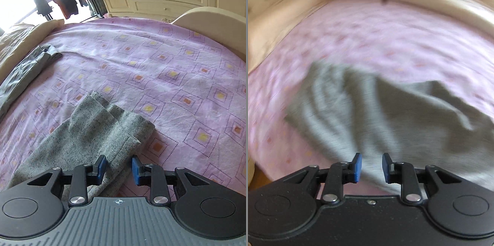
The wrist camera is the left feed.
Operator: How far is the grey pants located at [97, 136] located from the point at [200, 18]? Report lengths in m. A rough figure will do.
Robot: 0.32 m
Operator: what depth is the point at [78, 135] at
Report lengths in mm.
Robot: 174 mm
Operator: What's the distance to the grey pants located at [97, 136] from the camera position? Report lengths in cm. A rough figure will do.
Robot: 17 cm
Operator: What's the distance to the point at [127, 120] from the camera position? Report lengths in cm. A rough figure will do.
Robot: 16 cm
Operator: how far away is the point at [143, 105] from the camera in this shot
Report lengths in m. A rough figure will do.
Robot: 0.20 m
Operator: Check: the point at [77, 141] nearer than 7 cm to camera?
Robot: no
